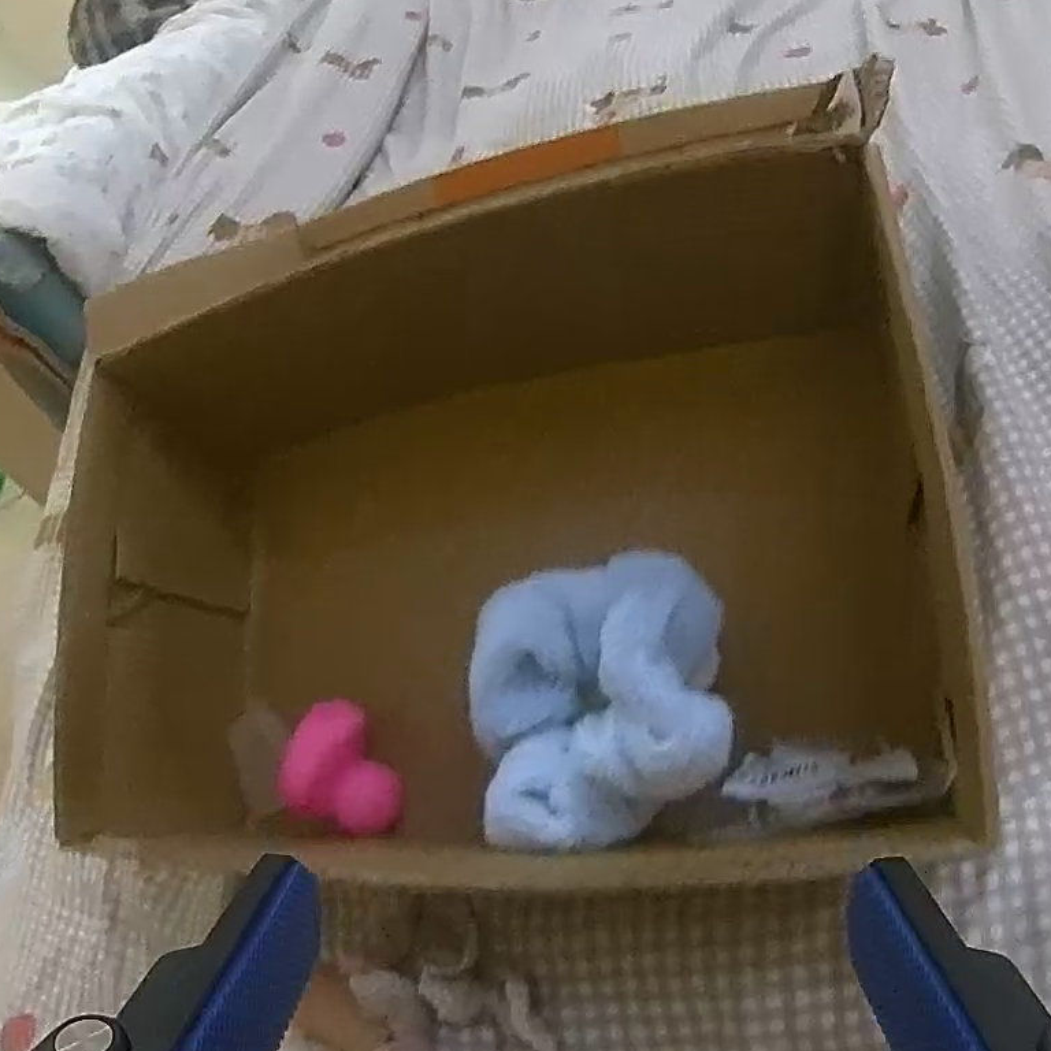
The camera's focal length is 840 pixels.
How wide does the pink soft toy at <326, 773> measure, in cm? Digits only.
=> 4.5
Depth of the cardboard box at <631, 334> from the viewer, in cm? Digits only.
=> 29.0
